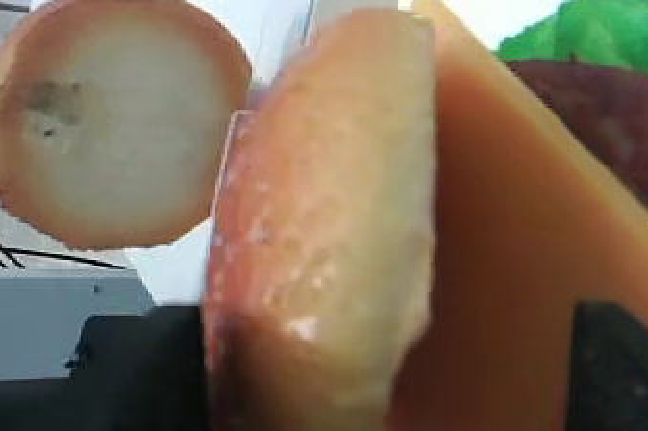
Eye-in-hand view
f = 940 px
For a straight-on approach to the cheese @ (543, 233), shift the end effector 0.8 inches right and 0.5 inches up.
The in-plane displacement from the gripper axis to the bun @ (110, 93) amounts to 3.6 inches left and 0.9 inches down.
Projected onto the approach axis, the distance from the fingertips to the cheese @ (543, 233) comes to 0.4 inches.
